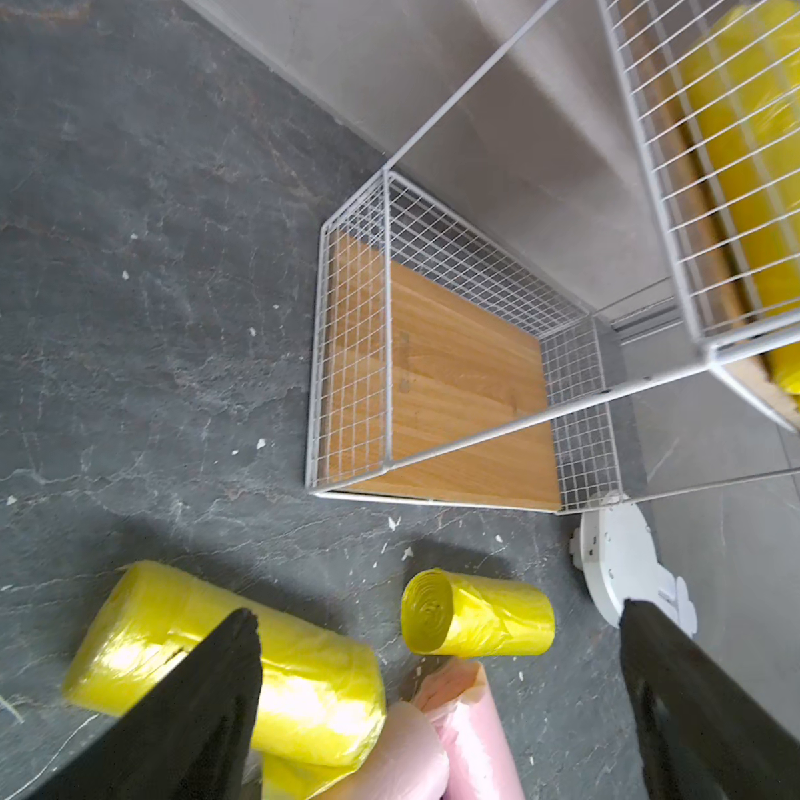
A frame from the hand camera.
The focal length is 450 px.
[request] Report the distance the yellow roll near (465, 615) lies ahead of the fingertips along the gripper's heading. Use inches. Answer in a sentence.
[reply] The gripper's remaining advance to be level with the yellow roll near (465, 615) is 5.2 in.
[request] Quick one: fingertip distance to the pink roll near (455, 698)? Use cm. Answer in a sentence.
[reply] The straight-line distance between the gripper tips and the pink roll near (455, 698) is 23.4 cm.
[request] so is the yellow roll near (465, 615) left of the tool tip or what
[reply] no
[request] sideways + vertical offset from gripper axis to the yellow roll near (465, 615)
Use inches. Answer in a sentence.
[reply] Aligning the claw with the yellow roll near (465, 615) in the tool frame takes 0.6 in right and 6.6 in down.
